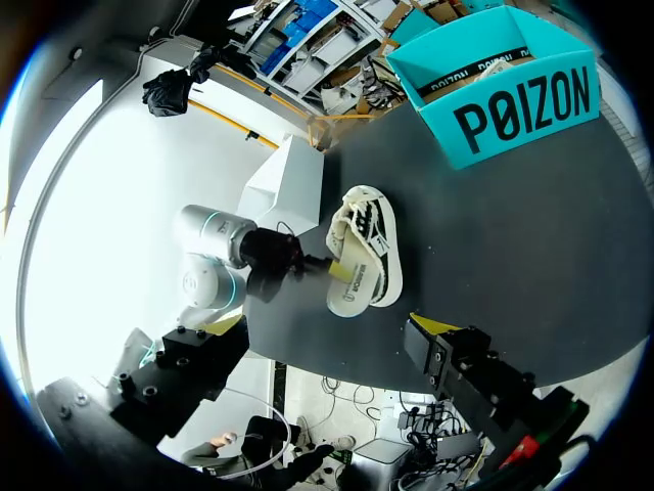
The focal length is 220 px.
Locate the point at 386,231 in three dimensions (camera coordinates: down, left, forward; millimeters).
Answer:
(-21, -102, 364)

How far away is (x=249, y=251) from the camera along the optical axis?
339 millimetres

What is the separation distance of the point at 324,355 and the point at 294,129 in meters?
2.352

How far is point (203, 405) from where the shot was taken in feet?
3.579

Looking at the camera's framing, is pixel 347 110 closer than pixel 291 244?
No

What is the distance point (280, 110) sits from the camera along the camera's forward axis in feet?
6.570

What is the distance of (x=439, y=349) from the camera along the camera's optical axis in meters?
0.068

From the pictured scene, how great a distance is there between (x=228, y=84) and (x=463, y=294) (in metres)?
2.450

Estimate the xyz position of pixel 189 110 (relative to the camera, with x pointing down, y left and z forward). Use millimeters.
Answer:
(-1298, 1357, 1484)

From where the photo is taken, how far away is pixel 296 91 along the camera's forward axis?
1.980 m

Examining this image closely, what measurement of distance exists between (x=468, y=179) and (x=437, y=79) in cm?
30.6

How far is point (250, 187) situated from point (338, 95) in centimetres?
192.2

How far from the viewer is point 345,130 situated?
6.681 feet

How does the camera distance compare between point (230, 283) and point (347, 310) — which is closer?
point (347, 310)

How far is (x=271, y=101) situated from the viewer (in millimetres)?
1920

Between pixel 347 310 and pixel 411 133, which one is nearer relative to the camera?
pixel 347 310

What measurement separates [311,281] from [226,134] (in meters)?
1.939

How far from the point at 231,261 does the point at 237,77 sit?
198.5 cm

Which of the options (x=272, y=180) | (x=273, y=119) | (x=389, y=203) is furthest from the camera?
(x=273, y=119)

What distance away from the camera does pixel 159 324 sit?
1111 mm

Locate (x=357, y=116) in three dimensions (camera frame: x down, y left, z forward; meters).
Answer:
(-1.250, -0.285, 1.840)

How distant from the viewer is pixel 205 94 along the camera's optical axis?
60.93 inches

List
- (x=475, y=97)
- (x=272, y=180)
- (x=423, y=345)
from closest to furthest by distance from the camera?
1. (x=423, y=345)
2. (x=475, y=97)
3. (x=272, y=180)
